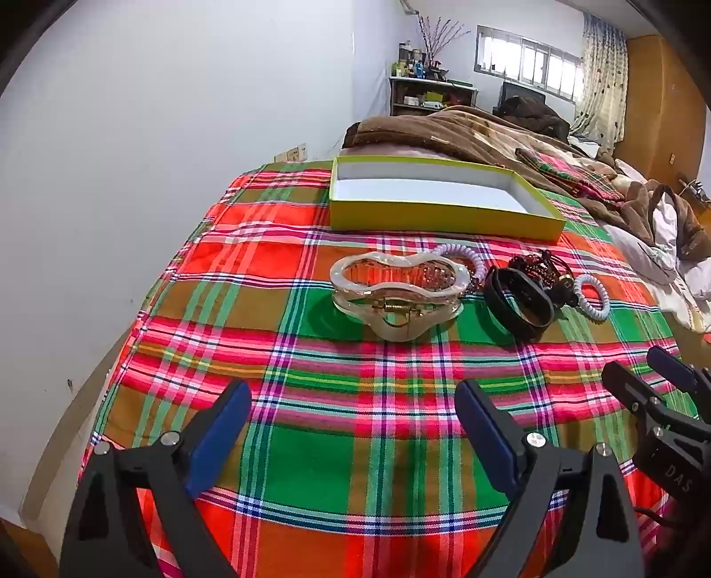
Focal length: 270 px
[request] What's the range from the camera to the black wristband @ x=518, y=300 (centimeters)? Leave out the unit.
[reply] 19.7
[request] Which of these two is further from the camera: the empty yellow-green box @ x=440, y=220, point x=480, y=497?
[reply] empty yellow-green box @ x=440, y=220
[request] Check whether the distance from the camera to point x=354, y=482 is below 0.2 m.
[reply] yes
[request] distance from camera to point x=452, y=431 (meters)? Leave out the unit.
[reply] 0.130
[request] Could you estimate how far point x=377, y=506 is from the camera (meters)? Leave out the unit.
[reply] 0.106
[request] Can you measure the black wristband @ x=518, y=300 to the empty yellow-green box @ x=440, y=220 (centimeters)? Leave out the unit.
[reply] 10.9
